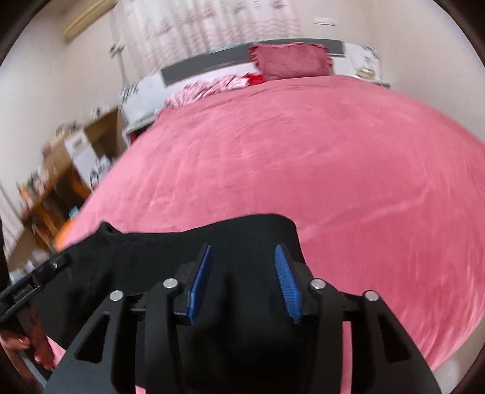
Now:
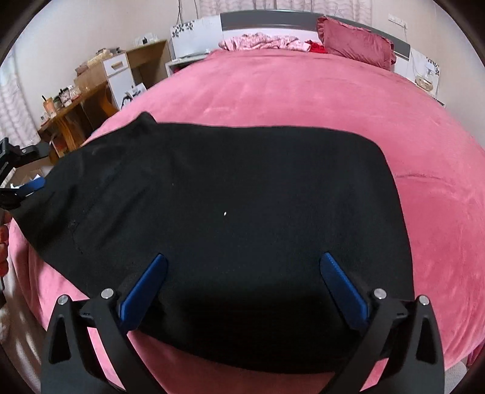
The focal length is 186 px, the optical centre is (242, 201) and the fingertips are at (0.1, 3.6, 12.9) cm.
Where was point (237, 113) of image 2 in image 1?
[174, 204]
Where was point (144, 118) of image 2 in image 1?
[103, 230]
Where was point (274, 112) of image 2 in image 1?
[202, 196]
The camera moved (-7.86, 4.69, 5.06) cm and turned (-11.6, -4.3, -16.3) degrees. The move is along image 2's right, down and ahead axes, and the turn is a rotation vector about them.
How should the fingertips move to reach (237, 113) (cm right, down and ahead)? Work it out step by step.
In image 1: (174, 204)
Lens distortion: too large to triangulate
Depth by eye ≈ 26.7 cm
Right of the camera ≈ -0.7 cm
Down from the camera ≈ -13.7 cm
From the fingertips = (right, down, depth) - fingertips = (-0.7, -13.7, 26.7) - (0.1, 3.6, 12.9) = (-0.8, -17.3, 13.8) cm
Between the fingers? no
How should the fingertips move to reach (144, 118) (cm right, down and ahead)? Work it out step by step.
In image 1: (103, 230)
Lens distortion: too large to triangulate
Depth by eye ≈ 22.0 cm
Right of the camera ≈ -14.0 cm
Down from the camera ≈ -12.0 cm
From the fingertips = (right, down, depth) - fingertips = (-14.0, -12.0, 22.0) - (0.1, 3.6, 12.9) = (-14.1, -15.6, 9.1) cm
Between the fingers? no
